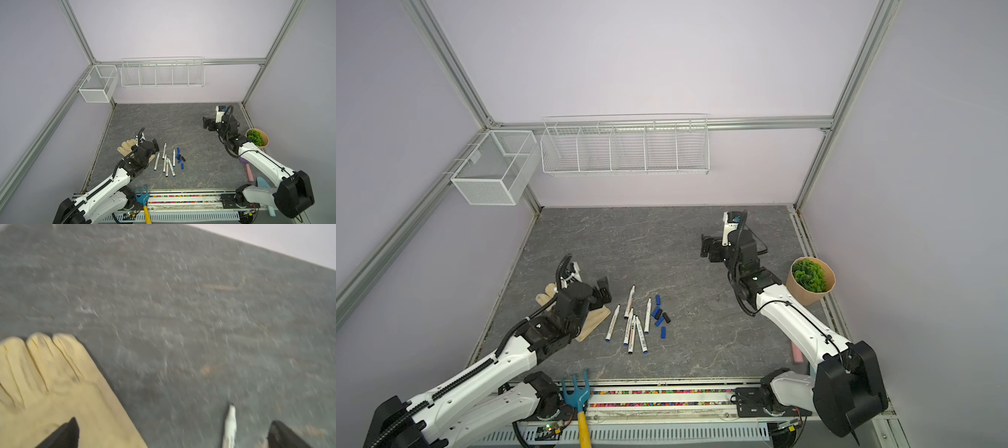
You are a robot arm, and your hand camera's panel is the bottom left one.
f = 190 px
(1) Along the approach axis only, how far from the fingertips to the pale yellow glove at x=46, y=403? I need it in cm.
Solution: 9.7
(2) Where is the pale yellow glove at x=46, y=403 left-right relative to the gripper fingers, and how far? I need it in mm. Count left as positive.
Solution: 136
